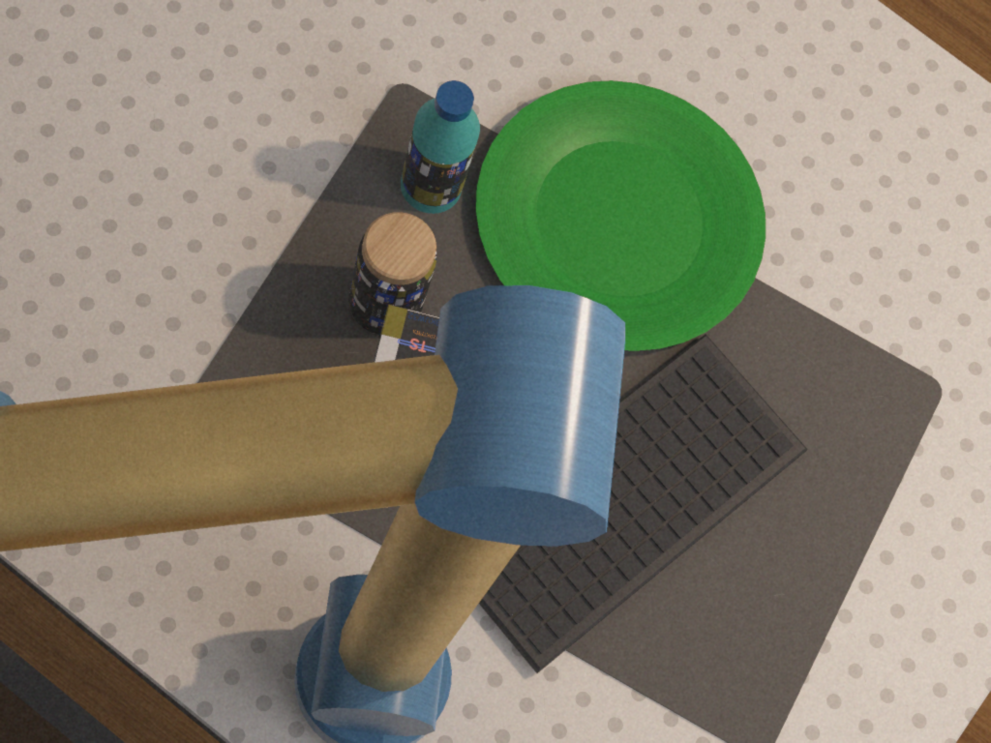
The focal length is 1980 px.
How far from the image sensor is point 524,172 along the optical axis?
170.7 cm

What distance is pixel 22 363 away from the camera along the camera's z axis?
1596 mm

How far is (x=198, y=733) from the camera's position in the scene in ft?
7.960

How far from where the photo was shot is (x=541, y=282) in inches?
65.87

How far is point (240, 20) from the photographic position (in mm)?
1731

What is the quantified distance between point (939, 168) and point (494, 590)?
579 mm

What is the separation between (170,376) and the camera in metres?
1.610

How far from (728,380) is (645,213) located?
169mm

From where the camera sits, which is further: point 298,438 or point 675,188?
point 675,188

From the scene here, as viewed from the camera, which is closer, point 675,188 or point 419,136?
point 419,136

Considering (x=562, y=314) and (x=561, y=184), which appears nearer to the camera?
(x=562, y=314)

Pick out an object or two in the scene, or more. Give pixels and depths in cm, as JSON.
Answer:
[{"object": "bottle", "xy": [440, 149], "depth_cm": 158.3}, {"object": "keyboard", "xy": [658, 500], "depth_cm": 161.8}]

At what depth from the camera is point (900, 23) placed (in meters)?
1.831

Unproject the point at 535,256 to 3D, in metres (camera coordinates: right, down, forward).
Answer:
(0.034, -0.098, 1.683)

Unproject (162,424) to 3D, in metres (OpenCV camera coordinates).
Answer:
(-0.155, 0.025, 0.919)

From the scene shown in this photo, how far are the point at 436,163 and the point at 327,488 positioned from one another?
2.359 feet

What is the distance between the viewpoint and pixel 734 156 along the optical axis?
173.8cm

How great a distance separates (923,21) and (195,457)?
7.346 ft
